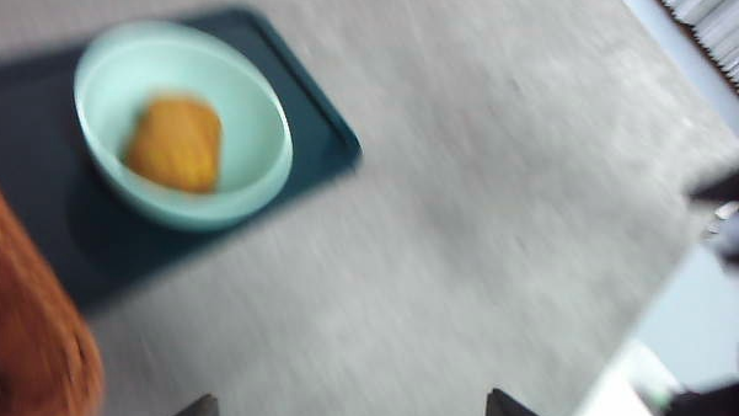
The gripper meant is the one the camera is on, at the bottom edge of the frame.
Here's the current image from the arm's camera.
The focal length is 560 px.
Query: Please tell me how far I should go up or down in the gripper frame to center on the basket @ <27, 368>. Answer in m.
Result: Down 0.060 m
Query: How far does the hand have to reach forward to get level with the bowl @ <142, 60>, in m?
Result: Approximately 0.268 m
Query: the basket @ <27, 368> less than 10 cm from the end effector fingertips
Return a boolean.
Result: False
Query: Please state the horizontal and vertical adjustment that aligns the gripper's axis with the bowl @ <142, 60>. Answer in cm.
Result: Left 13.3 cm, up 7.3 cm
